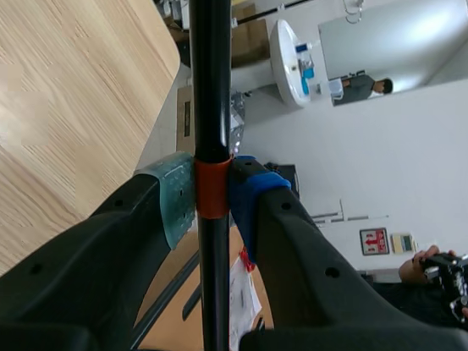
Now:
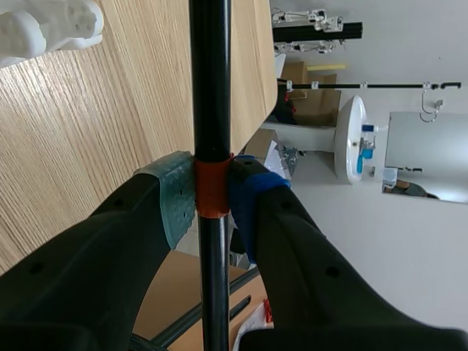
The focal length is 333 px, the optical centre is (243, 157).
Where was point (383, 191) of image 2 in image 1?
[334, 104]
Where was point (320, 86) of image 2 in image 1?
[239, 22]
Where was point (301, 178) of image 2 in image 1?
[254, 119]
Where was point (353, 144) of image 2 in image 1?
[292, 68]
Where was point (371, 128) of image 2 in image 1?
[304, 47]
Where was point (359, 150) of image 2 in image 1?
[299, 72]
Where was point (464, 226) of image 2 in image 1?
[414, 110]
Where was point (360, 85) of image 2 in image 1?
[277, 8]
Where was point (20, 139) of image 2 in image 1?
out of view
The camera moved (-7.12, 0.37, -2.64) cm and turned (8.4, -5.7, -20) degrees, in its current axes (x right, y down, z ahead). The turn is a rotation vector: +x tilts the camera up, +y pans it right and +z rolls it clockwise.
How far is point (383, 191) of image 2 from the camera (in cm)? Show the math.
Same point in image 1: (334, 104)
Lens distortion: small
With the camera's turn undone = (334, 104) rotated by (-8.4, 5.7, 20) degrees = (374, 192)
Shift in x = 374 - 383 = -9 px, too small to triangulate
Depth by eye ≈ 219.3 cm
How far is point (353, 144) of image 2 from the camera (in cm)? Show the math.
Same point in image 1: (292, 68)
Lens distortion: small
With the camera's turn undone = (292, 68) rotated by (-8.4, 5.7, 20) degrees = (344, 144)
Shift in x = 344 - 353 = -9 px, too small to triangulate
Depth by eye ≈ 212.0 cm
